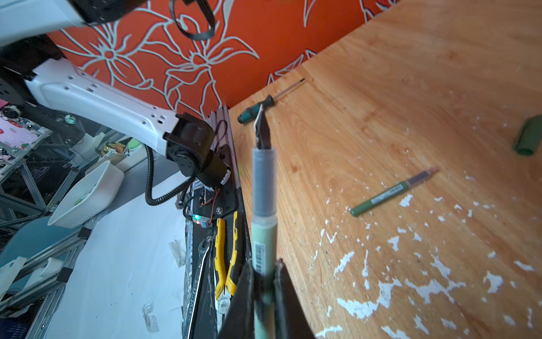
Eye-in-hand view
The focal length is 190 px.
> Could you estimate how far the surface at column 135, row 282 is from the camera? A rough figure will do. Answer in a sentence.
The camera is separated from the surface at column 135, row 282 by 383 millimeters.
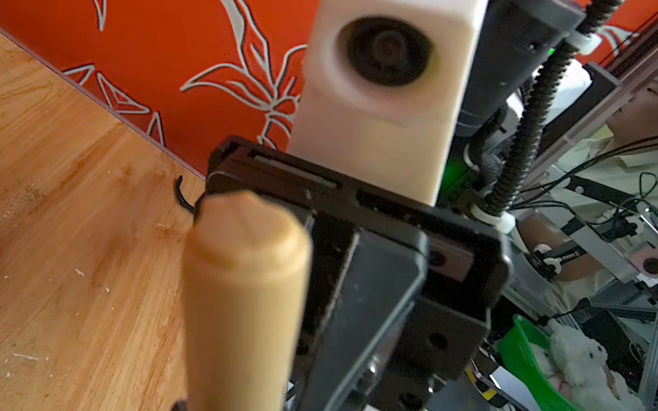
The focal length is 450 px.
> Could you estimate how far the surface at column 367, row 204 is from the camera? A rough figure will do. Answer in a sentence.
The camera is separated from the surface at column 367, row 204 by 182 millimeters.
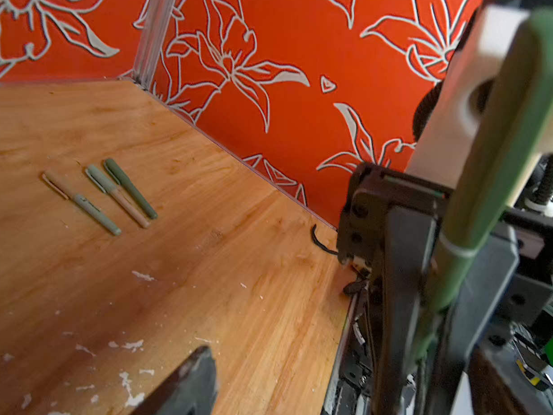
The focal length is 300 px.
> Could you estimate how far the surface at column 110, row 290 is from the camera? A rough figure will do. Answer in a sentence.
The camera is separated from the surface at column 110, row 290 by 422 millimeters.
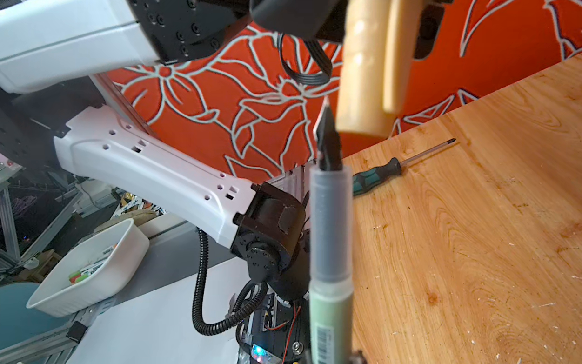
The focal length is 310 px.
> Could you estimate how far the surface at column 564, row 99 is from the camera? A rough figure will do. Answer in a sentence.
The camera is separated from the surface at column 564, row 99 by 448 millimeters.
